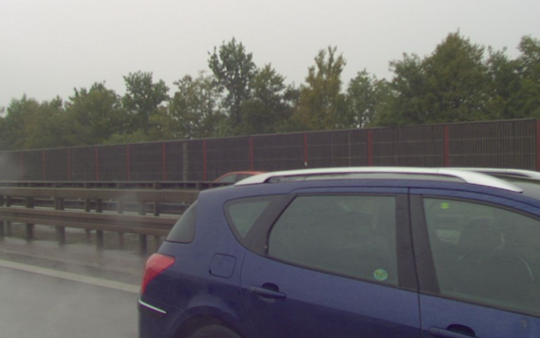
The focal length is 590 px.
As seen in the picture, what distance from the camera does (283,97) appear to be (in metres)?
40.1

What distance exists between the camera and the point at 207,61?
4120 cm

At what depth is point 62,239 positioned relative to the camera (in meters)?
11.9

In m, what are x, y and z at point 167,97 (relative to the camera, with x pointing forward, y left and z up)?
(50.39, 8.87, 6.06)

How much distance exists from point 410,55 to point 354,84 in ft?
21.4

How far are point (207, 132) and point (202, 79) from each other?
176 inches

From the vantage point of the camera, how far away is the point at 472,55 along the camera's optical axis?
30.2m

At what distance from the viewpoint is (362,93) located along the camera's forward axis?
36.5 m

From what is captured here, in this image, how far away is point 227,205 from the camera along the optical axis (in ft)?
11.2

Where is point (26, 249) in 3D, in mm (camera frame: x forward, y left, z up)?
(11316, 4796, -1531)

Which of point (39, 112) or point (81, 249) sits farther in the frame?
point (39, 112)

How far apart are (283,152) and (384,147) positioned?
6334mm

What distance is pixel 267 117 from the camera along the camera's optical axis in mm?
38874

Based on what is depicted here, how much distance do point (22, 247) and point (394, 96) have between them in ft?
94.6

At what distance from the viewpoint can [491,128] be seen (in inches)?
1064

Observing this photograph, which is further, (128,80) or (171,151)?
(128,80)

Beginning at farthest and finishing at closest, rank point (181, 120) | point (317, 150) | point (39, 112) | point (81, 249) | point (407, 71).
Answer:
point (39, 112) > point (181, 120) > point (317, 150) > point (407, 71) > point (81, 249)

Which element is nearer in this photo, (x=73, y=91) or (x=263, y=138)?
(x=263, y=138)

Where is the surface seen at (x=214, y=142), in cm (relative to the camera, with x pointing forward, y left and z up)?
(3751, 356, 165)

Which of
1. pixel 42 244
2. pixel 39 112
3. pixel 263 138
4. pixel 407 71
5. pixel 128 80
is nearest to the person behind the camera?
pixel 42 244

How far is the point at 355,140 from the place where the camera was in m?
31.2

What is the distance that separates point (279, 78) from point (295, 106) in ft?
8.94

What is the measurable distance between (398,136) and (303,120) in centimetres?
748
